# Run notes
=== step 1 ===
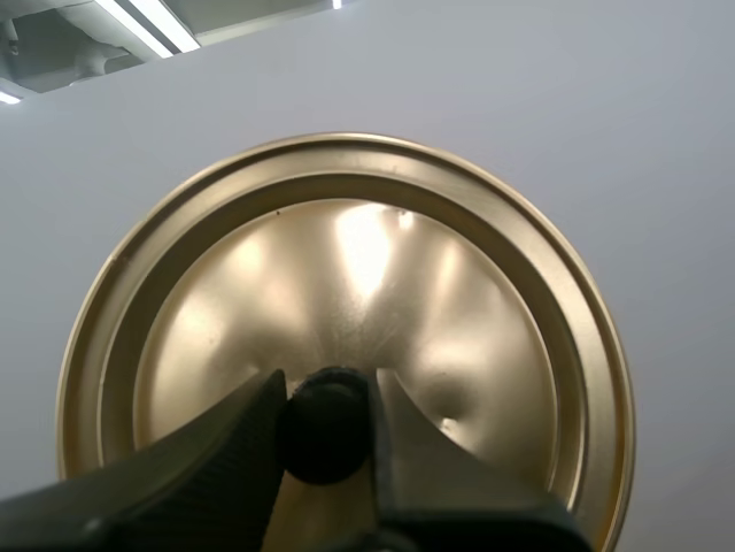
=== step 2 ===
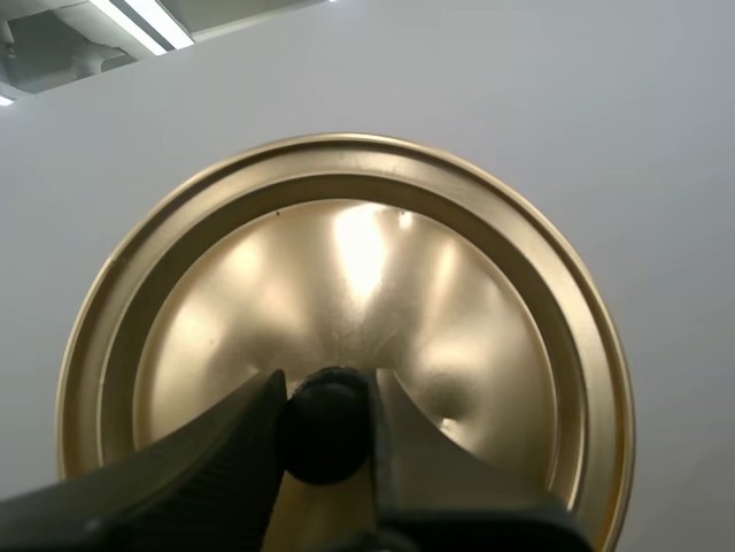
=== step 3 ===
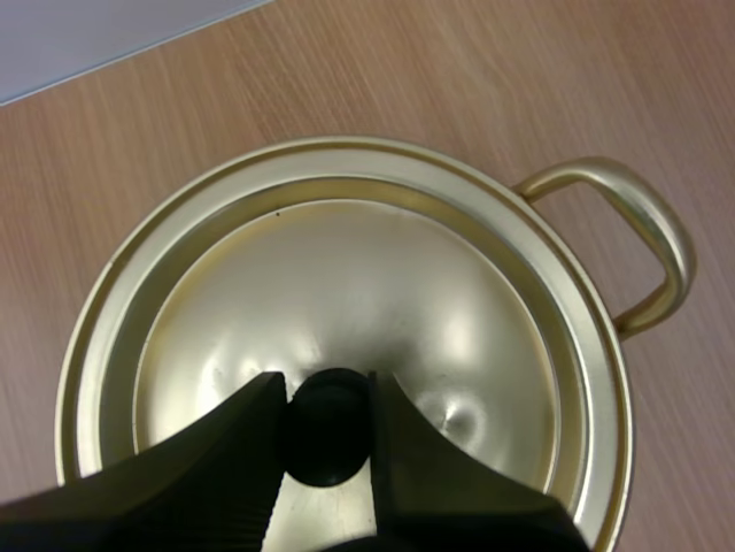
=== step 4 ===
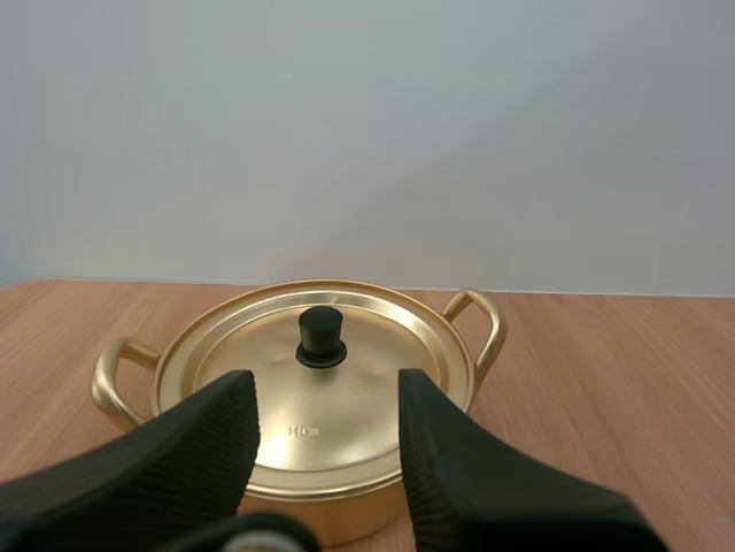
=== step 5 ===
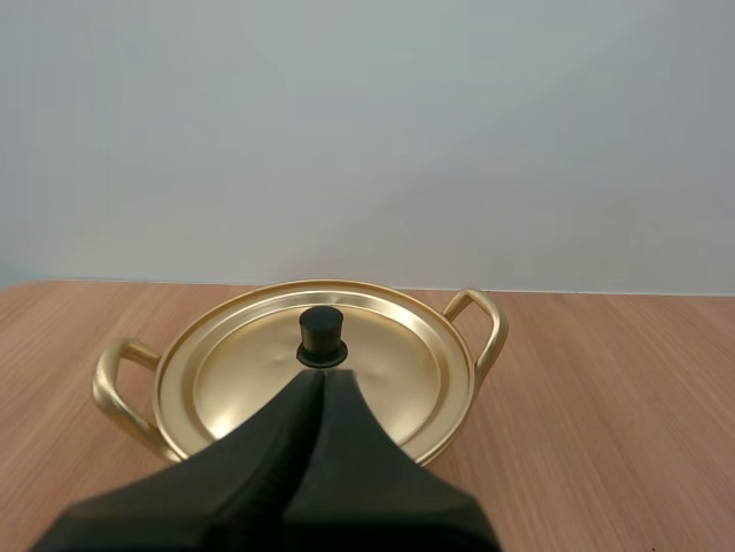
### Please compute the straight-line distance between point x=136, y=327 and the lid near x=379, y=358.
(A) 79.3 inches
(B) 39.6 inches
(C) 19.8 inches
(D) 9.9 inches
D

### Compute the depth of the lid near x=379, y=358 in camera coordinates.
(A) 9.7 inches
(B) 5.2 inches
A

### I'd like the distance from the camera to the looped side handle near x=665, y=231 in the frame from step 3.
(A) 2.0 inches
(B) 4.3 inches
B

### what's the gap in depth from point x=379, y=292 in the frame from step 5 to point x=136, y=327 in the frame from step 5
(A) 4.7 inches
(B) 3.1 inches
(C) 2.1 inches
B

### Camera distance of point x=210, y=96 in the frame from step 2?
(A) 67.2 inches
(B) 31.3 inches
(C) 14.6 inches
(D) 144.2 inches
C

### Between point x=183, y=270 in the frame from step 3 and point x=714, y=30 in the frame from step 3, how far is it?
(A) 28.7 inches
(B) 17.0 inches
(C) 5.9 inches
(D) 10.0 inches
D

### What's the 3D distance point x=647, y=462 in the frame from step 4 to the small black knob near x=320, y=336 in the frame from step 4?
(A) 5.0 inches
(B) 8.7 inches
B

